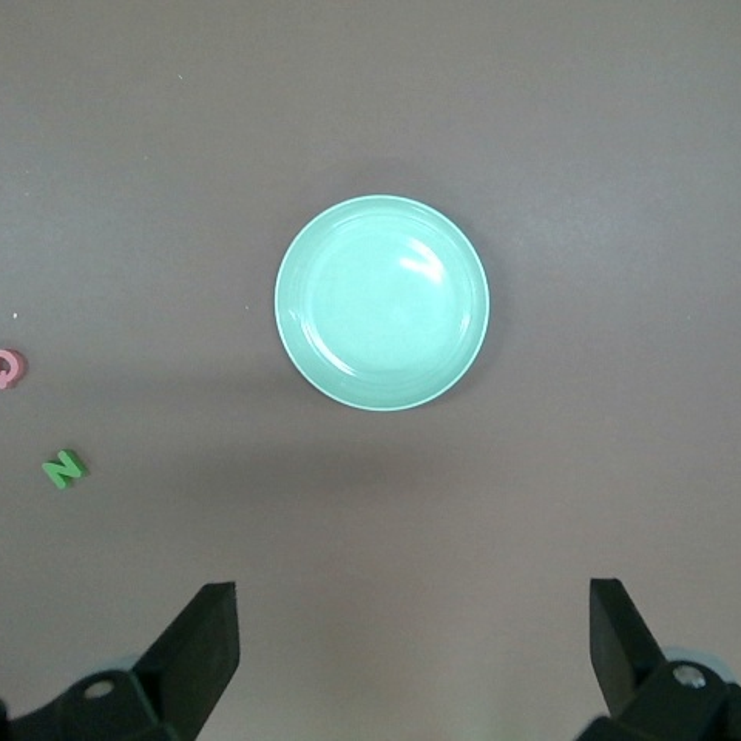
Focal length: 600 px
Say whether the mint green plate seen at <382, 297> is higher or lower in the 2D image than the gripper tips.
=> higher
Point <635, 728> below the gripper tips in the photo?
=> yes
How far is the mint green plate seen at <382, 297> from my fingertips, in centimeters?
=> ~43 centimeters
